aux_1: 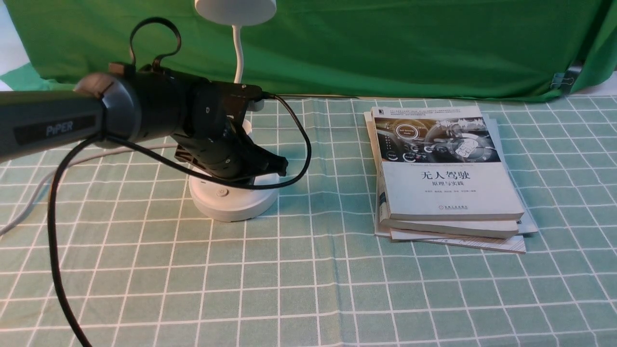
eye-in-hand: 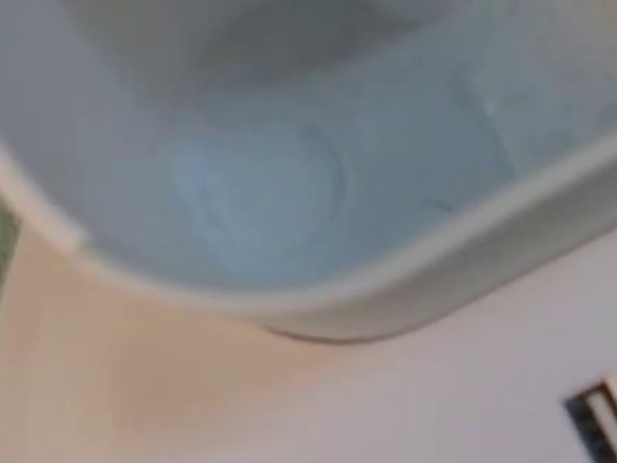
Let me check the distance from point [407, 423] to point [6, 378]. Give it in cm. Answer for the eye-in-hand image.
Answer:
4.7 centimeters
